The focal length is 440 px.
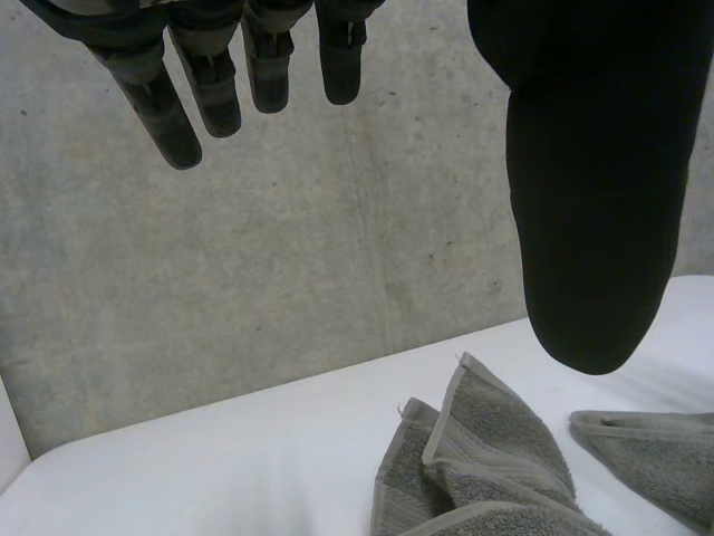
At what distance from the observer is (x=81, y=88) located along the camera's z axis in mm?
596

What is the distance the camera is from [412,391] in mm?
614

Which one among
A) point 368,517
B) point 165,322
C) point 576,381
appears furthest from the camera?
point 165,322

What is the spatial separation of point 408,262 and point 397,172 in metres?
0.152

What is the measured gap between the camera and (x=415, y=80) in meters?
0.706

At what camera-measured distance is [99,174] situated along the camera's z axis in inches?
24.28

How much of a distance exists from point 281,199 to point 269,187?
0.026 meters

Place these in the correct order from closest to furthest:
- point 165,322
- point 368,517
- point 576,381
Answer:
point 368,517 < point 576,381 < point 165,322

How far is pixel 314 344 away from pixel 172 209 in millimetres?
304

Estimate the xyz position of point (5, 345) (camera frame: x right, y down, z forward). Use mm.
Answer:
(-502, 105, 617)

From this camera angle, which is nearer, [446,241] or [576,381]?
[576,381]

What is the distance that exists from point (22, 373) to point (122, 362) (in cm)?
13.2

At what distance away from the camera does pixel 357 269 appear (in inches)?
28.60

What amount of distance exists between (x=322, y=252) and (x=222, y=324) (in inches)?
7.63

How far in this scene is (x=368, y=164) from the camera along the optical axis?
707mm

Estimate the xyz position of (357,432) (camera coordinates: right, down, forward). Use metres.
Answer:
(-0.001, 0.197, 0.535)

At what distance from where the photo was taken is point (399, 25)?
2.255 feet

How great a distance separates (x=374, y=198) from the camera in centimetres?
71.7

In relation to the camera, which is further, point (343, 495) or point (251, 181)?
point (251, 181)

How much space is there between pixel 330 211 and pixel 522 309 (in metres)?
0.402

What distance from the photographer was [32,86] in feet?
1.909

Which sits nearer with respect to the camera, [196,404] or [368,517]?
[368,517]

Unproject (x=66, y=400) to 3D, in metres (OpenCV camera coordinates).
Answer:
(-0.434, 0.192, 0.646)
